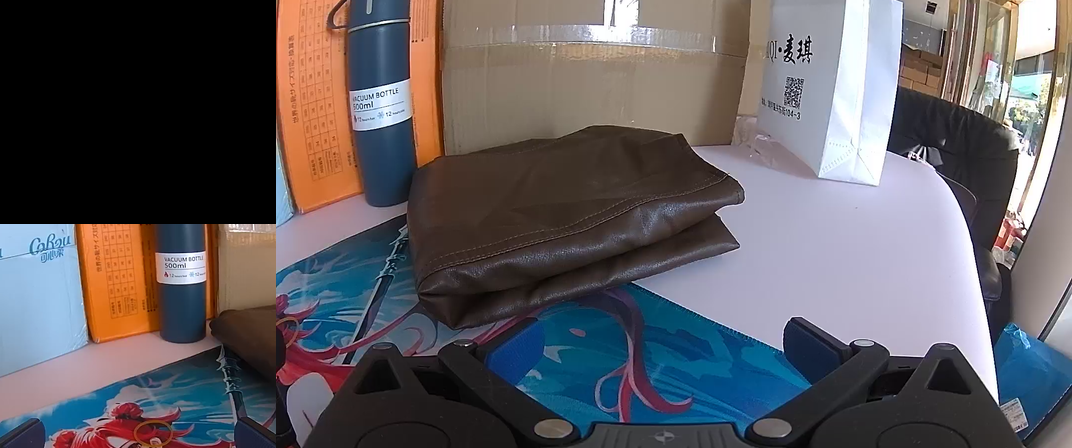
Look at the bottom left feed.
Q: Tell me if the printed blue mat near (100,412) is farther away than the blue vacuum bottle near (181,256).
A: No.
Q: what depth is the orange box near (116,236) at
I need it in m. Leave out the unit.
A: 0.378
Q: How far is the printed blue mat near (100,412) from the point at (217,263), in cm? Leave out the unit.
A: 29.2
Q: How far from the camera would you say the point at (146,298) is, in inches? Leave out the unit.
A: 16.5
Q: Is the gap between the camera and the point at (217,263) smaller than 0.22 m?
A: No.
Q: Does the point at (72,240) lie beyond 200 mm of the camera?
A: Yes.
